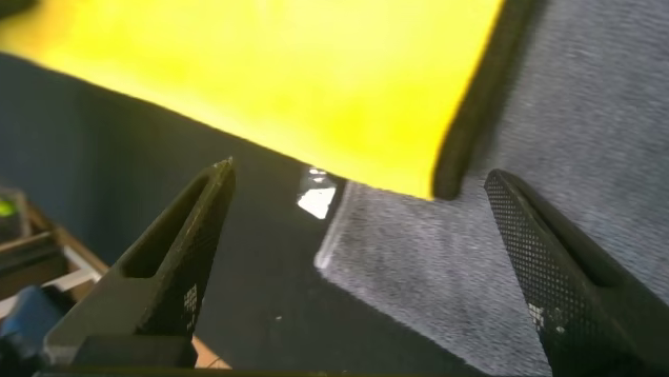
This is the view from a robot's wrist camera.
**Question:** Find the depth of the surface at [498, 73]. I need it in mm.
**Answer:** 120 millimetres

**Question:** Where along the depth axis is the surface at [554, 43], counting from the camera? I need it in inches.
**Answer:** 4.4 inches

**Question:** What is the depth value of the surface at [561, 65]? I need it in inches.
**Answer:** 4.4 inches

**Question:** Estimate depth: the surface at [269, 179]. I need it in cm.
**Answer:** 19.4 centimetres

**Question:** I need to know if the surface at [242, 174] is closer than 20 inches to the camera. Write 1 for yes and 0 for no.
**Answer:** 1

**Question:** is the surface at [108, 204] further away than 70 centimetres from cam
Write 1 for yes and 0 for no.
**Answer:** 0

